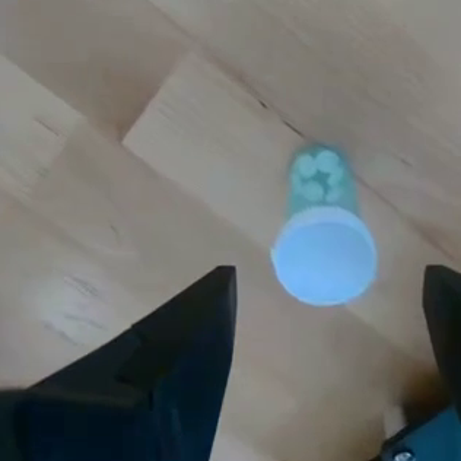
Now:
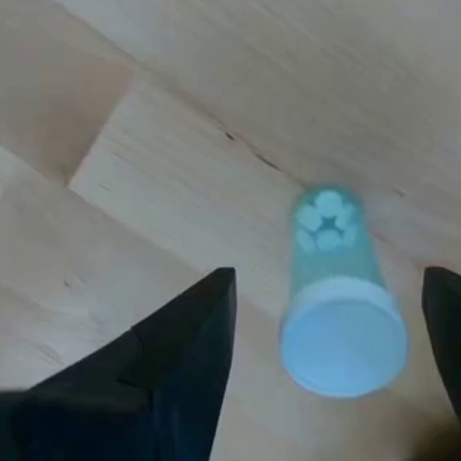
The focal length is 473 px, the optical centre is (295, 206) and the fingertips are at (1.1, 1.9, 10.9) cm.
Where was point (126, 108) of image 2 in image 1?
[176, 76]
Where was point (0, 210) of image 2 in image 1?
[61, 159]
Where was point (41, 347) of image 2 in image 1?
[81, 283]
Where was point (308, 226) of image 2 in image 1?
[304, 173]
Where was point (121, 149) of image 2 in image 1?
[167, 109]
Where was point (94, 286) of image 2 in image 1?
[132, 229]
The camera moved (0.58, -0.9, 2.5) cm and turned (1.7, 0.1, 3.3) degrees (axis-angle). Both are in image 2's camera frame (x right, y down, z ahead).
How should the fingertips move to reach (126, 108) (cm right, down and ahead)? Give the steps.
In image 1: (176, 76)
Lens distortion: small
Corrected for the turn = (176, 76) rotated by (-1.7, -0.1, -3.3) degrees = (169, 98)
Disparity in x = 169 - 126 = 43 px
Pixels from centre = 169 - 295 = -126 px
Depth = (focal length * move right - pixels from centre * move ahead) / disparity = (473 * 0.58 - (-126) * 2.5) / 43 = (274.34 - (-315)) / 43 = 589.34 / 43 = 13.7 cm
Right of the camera = (x - centre x) * depth / focal length = (126 - 295) * 13.7 / 473 = -4.9 cm
Down from the camera = (y - centre y) * depth / focal length = (108 - 206) * 13.7 / 473 = -2.8 cm
Offset = (right, down, depth) - fingertips = (-4.9, -2.8, 13.7) - (1.1, 1.9, 10.9) = (-6.0, -4.7, 2.8) cm
Between the fingers? no
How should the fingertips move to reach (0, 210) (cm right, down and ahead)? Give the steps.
In image 1: (61, 159)
Lens distortion: small
Corrected for the turn = (61, 159) rotated by (-1.7, -0.1, -3.3) degrees = (59, 187)
Disparity in x = 59 - 0 = 59 px
Pixels from centre = 59 - 295 = -236 px
Depth = (focal length * move right - pixels from centre * move ahead) / disparity = (473 * 0.58 - (-236) * 2.5) / 59 = (274.34 - (-590)) / 59 = 864.34 / 59 = 14.6 cm
Right of the camera = (x - centre x) * depth / focal length = (0 - 295) * 14.6 / 473 = -9.1 cm
Down from the camera = (y - centre y) * depth / focal length = (210 - 206) * 14.6 / 473 = 0.1 cm
Offset = (right, down, depth) - fingertips = (-9.1, 0.1, 14.6) - (1.1, 1.9, 10.9) = (-10.2, -1.8, 3.7) cm
Between the fingers? no
